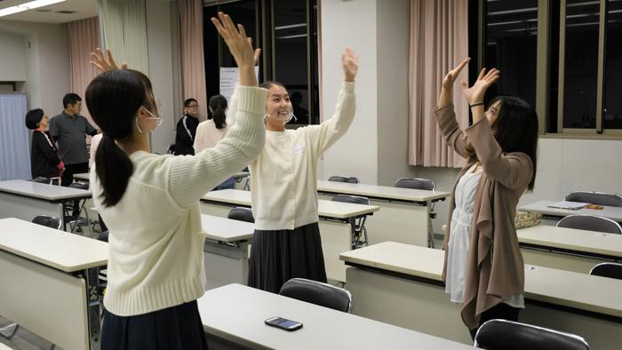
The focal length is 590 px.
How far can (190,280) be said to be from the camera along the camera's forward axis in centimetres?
159

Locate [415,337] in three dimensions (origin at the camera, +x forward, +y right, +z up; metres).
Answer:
(2.06, 0.36, -0.56)

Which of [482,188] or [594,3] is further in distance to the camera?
[594,3]

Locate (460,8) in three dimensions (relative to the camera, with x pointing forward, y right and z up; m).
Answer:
(6.73, 1.70, 1.89)

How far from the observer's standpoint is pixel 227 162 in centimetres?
144

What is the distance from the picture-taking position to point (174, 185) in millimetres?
1474

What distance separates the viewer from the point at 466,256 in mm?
2422

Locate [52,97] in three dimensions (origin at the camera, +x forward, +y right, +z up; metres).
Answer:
(11.57, -5.03, 1.52)

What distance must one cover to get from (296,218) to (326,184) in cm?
352

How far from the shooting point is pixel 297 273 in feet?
9.68

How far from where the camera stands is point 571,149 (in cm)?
598

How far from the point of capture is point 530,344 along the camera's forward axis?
1.99m

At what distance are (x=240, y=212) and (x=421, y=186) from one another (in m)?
2.17

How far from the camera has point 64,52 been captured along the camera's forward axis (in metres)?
11.7

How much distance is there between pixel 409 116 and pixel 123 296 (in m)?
6.14

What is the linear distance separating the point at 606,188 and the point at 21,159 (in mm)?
10259

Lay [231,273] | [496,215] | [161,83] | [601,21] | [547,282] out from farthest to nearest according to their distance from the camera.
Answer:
[161,83] → [601,21] → [231,273] → [547,282] → [496,215]

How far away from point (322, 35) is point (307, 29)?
959 mm

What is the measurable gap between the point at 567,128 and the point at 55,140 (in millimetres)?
6263

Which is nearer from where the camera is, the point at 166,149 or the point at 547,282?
the point at 547,282

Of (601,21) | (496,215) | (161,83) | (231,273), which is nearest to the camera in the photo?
(496,215)

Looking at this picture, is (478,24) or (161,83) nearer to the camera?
(478,24)

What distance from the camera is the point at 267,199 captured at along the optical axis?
2953mm
